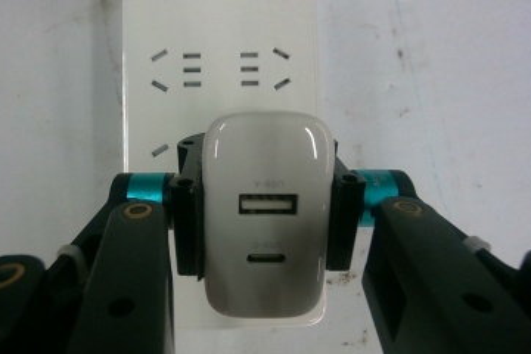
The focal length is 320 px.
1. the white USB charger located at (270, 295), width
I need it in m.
Around 0.032 metres across.
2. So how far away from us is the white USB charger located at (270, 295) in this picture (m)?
About 0.089 metres.
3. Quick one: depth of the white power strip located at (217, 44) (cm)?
I'd say 14.2 centimetres.
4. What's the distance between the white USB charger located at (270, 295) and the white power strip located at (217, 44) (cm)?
10.7 centimetres or so.
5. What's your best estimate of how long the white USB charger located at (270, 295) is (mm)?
Probably 57 millimetres.
